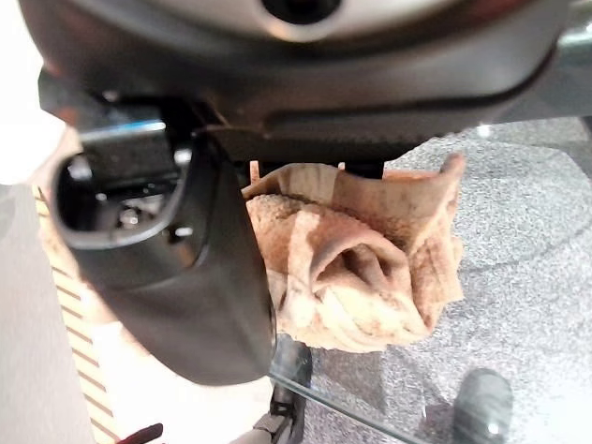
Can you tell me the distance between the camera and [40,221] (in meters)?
0.852

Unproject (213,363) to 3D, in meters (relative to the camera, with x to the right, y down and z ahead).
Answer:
(-0.024, 0.041, 0.080)

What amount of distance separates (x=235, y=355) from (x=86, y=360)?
2.824 ft

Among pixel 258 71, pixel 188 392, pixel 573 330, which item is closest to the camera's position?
pixel 258 71

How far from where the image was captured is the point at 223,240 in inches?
2.42

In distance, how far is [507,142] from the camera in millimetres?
472

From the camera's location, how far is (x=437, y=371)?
454 mm

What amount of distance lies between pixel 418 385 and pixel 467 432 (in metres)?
0.091

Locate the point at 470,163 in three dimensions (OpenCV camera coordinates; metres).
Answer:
(0.296, -0.099, 0.484)

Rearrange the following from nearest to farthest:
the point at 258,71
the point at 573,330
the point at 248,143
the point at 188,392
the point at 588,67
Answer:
the point at 258,71
the point at 248,143
the point at 588,67
the point at 573,330
the point at 188,392

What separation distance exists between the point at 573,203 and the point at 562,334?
0.648 feet

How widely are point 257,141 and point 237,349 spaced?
0.193 feet

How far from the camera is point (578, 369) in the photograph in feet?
1.295

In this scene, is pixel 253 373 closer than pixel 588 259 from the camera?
Yes

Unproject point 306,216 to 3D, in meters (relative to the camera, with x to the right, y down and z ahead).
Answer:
(0.003, -0.002, 0.089)

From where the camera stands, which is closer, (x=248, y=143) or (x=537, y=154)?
(x=248, y=143)

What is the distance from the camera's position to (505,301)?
1.447 feet

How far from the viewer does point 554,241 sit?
0.431 m

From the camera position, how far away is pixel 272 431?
15.09 inches

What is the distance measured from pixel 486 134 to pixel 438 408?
45.8cm

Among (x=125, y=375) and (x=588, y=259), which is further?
(x=125, y=375)

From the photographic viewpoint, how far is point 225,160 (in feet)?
0.212

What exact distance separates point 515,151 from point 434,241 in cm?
49.9
